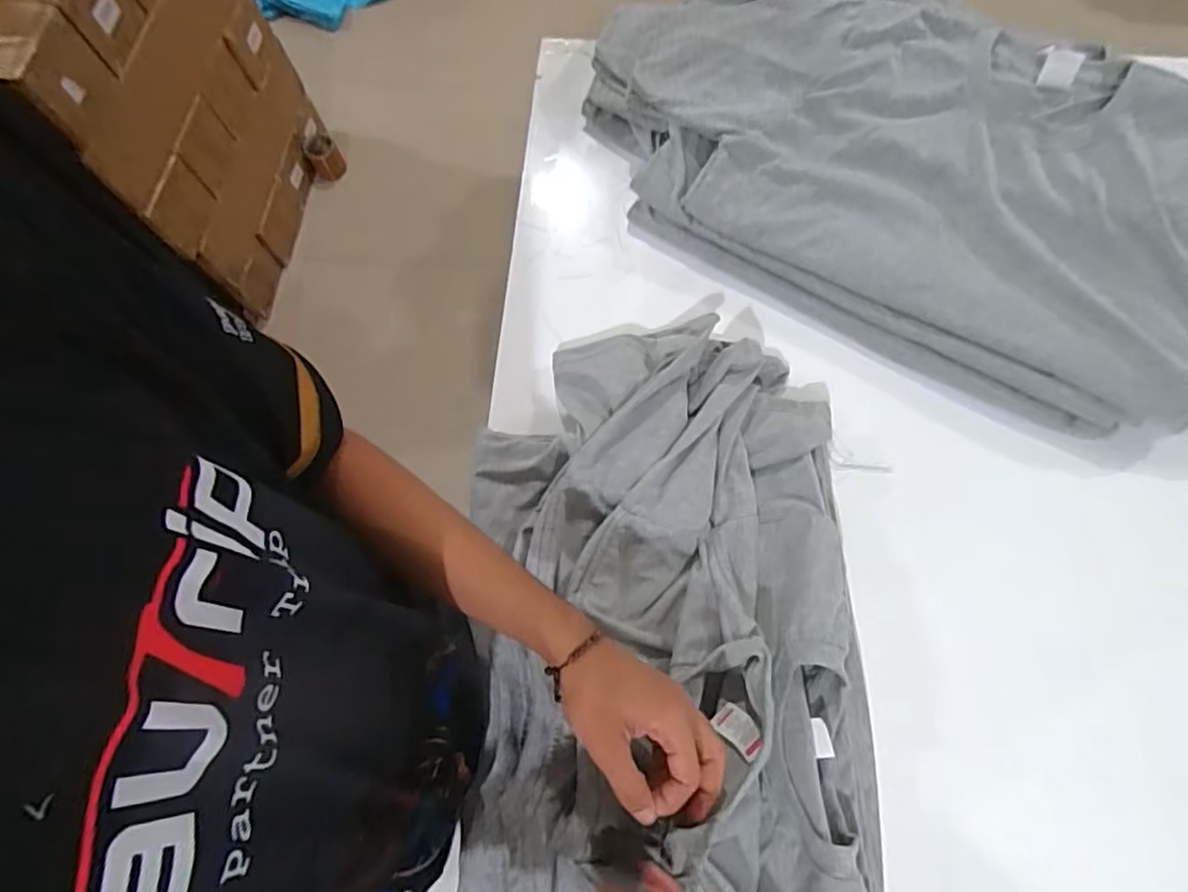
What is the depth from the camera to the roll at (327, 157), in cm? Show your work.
Edges: (311, 135), (337, 181)
Real span parallel to the image plane ≈ 14.1 cm
Span in pixels = √((337 − 311)² + (181 − 135)²) = 53 px
Focal length ≈ 640 px
Distance from the camera = focal length × real span / span in pixels = 640 × 14.1 / 53 = 170.3 cm
